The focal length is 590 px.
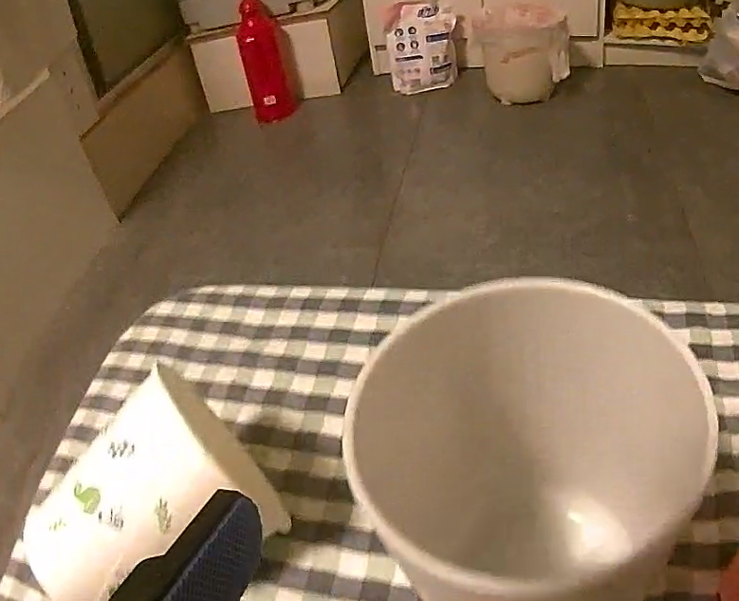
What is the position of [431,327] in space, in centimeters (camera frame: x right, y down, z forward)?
(1.4, 0.6, 12.9)

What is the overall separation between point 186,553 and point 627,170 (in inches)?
50.99

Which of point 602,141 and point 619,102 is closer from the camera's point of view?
point 602,141

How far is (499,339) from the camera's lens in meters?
0.14

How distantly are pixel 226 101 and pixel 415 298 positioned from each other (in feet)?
5.66

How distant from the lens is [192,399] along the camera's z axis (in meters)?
0.19

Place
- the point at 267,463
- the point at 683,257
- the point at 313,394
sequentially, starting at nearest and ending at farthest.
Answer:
the point at 267,463, the point at 313,394, the point at 683,257

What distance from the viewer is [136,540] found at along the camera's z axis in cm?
15.8

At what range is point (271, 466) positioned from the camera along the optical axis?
22.7 cm

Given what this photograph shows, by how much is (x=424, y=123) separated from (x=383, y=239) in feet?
1.58

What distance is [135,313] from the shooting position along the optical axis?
116.8 centimetres

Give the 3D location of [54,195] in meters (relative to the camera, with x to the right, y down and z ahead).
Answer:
(-0.746, -0.244, 1.209)

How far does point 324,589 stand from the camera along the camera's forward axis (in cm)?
18.5

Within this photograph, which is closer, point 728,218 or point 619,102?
point 728,218

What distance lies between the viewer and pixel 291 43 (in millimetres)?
1623

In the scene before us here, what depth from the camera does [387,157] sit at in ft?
4.57

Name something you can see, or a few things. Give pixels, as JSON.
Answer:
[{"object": "white cup", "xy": [533, 479]}]

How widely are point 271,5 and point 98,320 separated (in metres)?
1.01
